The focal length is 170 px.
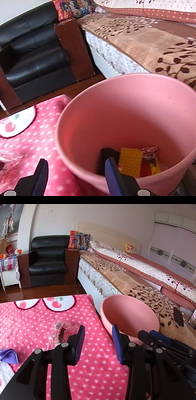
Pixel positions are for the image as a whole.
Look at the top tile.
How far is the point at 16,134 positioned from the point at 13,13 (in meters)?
1.858

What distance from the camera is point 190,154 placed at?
0.488 feet

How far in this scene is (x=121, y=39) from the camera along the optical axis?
2.026ft

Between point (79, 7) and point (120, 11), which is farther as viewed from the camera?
point (79, 7)

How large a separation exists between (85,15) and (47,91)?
85.9 cm

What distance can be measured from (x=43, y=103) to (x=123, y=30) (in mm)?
522

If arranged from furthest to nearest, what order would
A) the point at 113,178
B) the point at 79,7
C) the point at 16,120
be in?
1. the point at 79,7
2. the point at 16,120
3. the point at 113,178

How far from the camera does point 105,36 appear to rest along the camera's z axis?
29.60 inches

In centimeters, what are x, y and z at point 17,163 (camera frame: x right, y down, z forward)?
(-13.4, 10.8, 24.5)

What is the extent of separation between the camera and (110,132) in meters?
0.350

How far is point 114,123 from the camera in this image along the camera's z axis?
0.346 meters

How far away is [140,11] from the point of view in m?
0.791

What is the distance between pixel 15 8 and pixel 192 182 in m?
2.115

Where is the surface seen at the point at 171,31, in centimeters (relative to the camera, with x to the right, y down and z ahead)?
(26.0, -23.7, 51.8)

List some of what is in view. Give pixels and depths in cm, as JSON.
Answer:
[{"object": "pink trash bucket", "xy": [133, 109], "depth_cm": 33.9}]

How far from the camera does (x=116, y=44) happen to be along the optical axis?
2.116 ft

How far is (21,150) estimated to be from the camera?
0.889 feet

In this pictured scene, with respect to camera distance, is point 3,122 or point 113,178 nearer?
point 113,178
